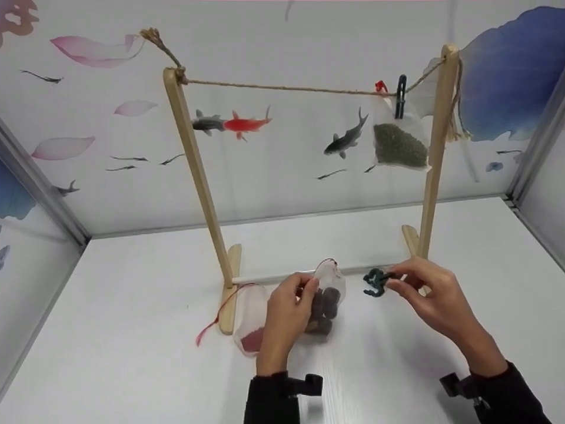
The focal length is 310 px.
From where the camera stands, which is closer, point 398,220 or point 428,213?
point 428,213

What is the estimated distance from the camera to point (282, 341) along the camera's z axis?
0.46 metres

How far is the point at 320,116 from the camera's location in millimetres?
708

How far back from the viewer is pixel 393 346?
0.56 metres

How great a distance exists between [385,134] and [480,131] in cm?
43.4

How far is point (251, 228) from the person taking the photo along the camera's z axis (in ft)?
2.67

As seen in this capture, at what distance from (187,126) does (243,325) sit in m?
0.40

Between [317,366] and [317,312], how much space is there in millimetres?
94

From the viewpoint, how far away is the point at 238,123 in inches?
27.96

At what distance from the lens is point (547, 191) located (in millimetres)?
736

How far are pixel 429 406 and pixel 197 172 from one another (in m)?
0.52

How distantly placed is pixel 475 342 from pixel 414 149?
0.27m

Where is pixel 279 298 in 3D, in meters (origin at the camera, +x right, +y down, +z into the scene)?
(-0.005, 0.137, 0.499)

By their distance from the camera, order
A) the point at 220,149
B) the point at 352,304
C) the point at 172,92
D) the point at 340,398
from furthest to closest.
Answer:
the point at 220,149, the point at 352,304, the point at 340,398, the point at 172,92

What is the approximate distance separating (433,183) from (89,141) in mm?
713

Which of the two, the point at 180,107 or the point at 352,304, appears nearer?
the point at 180,107

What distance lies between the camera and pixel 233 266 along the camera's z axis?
733 millimetres

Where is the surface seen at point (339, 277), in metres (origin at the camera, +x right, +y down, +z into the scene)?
(0.099, 0.115, 0.538)

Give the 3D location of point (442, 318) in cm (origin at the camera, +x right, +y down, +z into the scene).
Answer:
(21.7, 14.4, 40.8)

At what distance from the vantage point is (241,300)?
0.67 meters

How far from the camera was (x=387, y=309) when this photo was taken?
0.61 m

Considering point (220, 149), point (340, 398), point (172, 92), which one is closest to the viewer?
point (172, 92)
